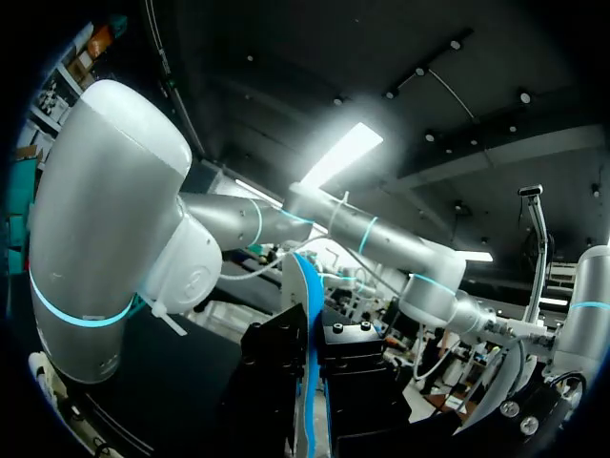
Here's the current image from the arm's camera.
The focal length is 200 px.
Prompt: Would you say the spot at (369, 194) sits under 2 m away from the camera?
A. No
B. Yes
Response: A.

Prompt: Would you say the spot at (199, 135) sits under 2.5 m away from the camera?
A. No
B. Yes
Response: A.

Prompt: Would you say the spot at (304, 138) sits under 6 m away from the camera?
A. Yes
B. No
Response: A.

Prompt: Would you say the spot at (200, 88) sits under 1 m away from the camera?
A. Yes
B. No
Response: B.

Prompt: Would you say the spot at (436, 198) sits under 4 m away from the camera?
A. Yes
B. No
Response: A.

